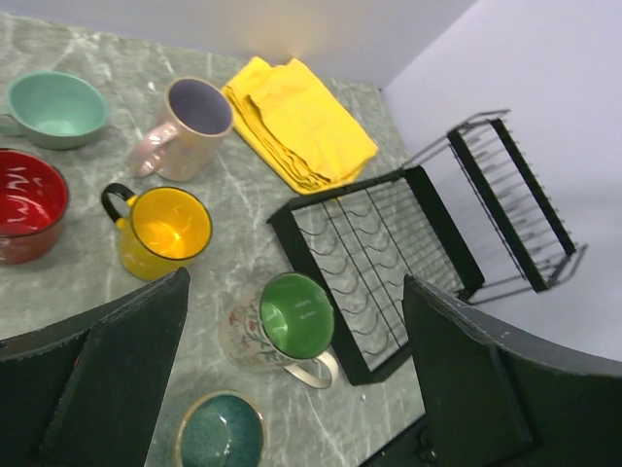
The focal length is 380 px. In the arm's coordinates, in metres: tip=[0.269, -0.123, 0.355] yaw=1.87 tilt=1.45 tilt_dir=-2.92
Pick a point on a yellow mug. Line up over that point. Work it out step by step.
Yellow mug: pixel (167, 226)
Where the gripper would land: (116, 392)
Error right in the picture ≈ 0.005 m
Error up in the picture ≈ 0.194 m
Picture right, in the arm's axes = (cos(yaw), sin(yaw)) = (cos(1.87), sin(1.87)) = (-0.295, 0.956)
Picture up, in the arm's axes = (-sin(yaw), cos(yaw)) = (-0.956, -0.295)
Move = error right × picture right + error up × picture up = 0.005 × (-0.295, 0.956) + 0.194 × (-0.956, -0.295) = (-0.187, -0.052) m
Target = tip + move = (0.269, -0.123) + (-0.187, -0.052) = (0.082, -0.175) m
Length of the move = √((-0.187)² + (-0.052)²) = 0.194 m
Lined up already (within 0.02 m)? 0.194 ≥ 0.02, so no
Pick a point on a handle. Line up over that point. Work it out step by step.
Handle: pixel (146, 158)
Where the gripper would land: (116, 392)
Error right in the picture ≈ -0.045 m (as if seen from straight overhead; perspective puts the point's pixel right of the landing spot)
Error up in the picture ≈ 0.236 m
Picture right, in the arm's axes = (cos(yaw), sin(yaw)) = (cos(1.87), sin(1.87)) = (-0.295, 0.956)
Picture up, in the arm's axes = (-sin(yaw), cos(yaw)) = (-0.956, -0.295)
Move = error right × picture right + error up × picture up = -0.045 × (-0.295, 0.956) + 0.236 × (-0.956, -0.295) = (-0.212, -0.113) m
Target = tip + move = (0.269, -0.123) + (-0.212, -0.113) = (0.057, -0.236) m
Length of the move = √((-0.212)² + (-0.113)²) = 0.240 m
Lined up already (within 0.02 m)? 0.240 ≥ 0.02, so no
